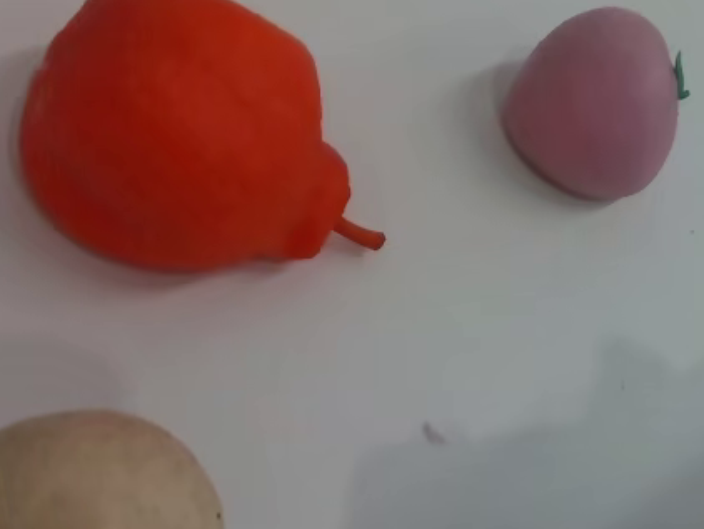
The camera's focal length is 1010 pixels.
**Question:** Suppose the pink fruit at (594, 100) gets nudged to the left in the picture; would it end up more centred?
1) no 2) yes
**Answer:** 2)

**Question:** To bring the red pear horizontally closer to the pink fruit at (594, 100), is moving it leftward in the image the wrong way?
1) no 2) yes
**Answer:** 2)

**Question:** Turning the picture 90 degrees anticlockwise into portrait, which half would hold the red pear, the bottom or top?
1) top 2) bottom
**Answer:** 2)

